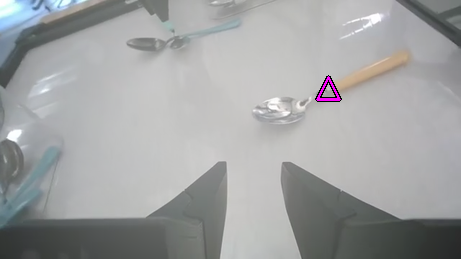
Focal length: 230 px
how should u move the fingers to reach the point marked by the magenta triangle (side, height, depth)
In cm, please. 9.7 right, 1.2 up, 16.7 forward
